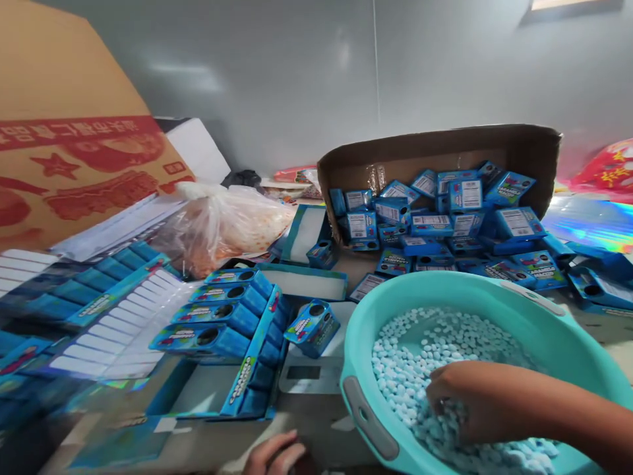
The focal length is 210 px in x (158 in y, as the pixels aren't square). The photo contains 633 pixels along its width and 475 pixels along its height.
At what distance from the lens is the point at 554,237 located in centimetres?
39.4

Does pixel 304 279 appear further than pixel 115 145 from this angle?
No

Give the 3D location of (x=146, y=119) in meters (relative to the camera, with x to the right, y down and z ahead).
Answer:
(-0.447, -0.418, 0.647)

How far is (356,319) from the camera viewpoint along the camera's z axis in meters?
0.31

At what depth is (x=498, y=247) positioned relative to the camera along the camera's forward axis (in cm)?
41.7

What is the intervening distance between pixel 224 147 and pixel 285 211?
704 mm

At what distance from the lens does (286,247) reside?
0.60 m

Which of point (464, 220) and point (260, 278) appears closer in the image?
point (260, 278)

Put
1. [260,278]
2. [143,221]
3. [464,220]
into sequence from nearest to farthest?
[260,278] → [464,220] → [143,221]

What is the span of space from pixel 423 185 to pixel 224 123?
1084 millimetres

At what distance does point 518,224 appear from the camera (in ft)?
1.29

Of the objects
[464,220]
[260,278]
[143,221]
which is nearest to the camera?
[260,278]

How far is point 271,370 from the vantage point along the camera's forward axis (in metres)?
0.34

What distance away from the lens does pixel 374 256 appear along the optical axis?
545 millimetres

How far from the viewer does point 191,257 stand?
2.101 ft

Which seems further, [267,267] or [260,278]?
[267,267]

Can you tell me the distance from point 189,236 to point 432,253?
641mm

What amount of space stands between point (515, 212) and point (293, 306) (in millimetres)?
571

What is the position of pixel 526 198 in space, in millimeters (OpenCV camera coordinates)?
(510, -128, 425)

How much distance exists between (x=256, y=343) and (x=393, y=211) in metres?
0.43

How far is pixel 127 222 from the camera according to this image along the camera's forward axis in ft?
1.83

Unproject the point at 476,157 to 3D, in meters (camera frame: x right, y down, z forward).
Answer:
(0.447, -0.299, 0.514)

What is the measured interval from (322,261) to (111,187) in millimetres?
553
